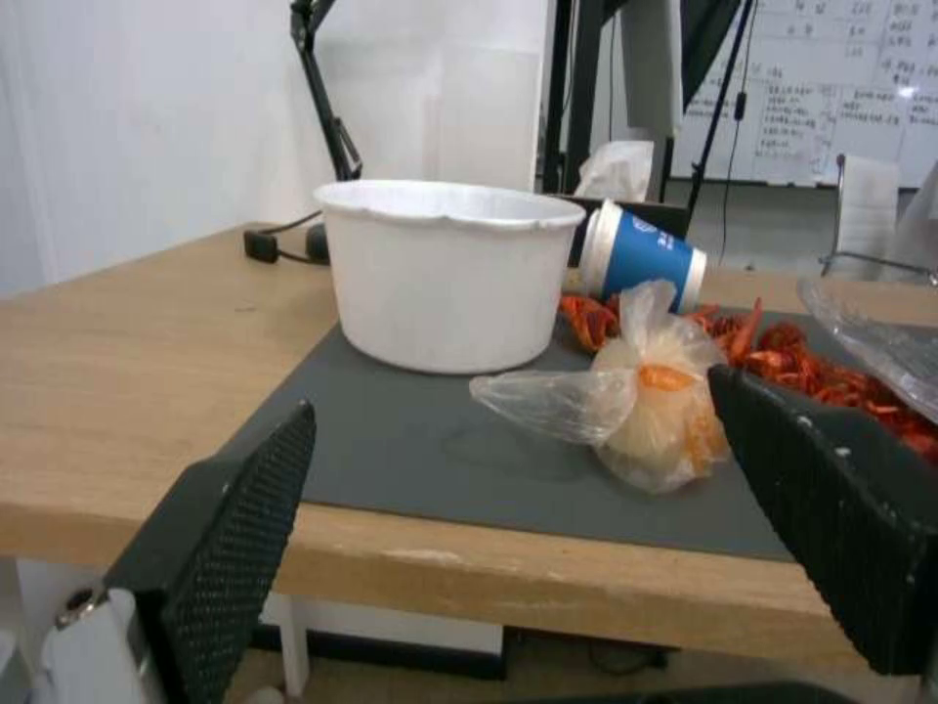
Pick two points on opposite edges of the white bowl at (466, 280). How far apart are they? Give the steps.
Actual size ≈ 18.3 cm
Endpoints: (331, 266), (560, 290)
Size in the image = √((560 − 331)² + (290 − 266)²) = 230 px
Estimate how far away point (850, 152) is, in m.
2.297
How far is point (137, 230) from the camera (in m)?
0.877
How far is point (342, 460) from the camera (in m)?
0.267
